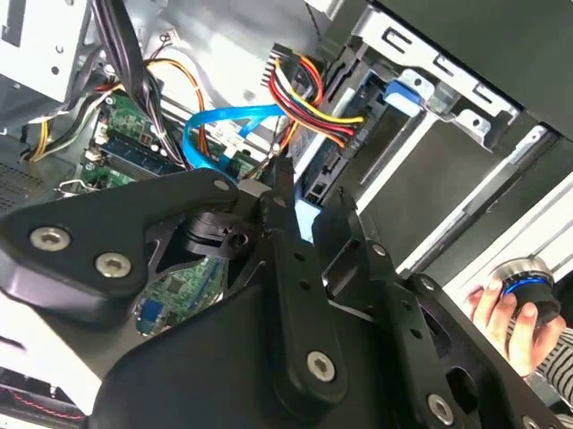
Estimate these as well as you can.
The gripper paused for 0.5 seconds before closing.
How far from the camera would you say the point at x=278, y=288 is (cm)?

7.6 cm

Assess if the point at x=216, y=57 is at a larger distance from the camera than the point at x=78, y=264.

yes

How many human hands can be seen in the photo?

One human hand can be seen.

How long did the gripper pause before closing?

0.5 seconds

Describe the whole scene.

A black gripper with metal screws reaches over the open inside of a computer case, with green circuit boards, bundled wires and metal framing. At the right, someone in a striped sleeve has their fingers around a round black and silver object.

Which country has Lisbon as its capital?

Lisbon is the capital of Portugal.

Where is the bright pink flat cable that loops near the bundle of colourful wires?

That flat cable is blue, not pink.

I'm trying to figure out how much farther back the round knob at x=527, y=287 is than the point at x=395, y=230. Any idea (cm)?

12.3 cm

